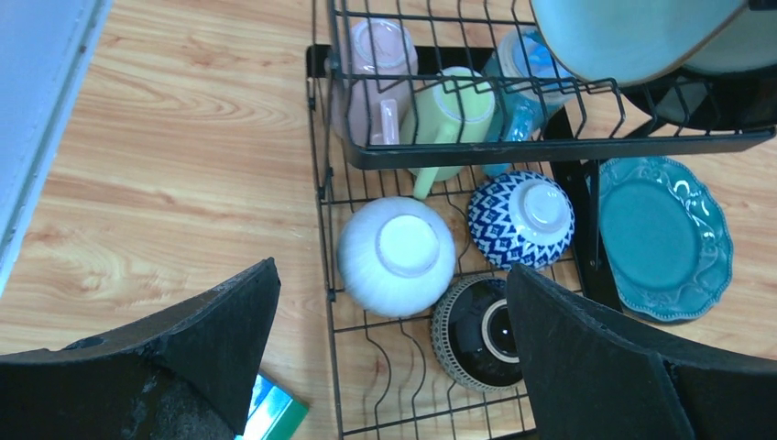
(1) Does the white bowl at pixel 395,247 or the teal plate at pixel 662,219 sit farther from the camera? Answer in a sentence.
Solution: Of the white bowl at pixel 395,247 and the teal plate at pixel 662,219, the more distant from the viewpoint is the teal plate.
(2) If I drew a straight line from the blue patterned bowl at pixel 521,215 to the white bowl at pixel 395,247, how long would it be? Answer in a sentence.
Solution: The segment joining the blue patterned bowl at pixel 521,215 and the white bowl at pixel 395,247 has a length of 0.136 meters.
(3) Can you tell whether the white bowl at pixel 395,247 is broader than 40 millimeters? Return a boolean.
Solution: True
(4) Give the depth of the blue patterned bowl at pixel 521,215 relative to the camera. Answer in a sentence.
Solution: The range from the camera to the blue patterned bowl at pixel 521,215 is 0.385 meters.
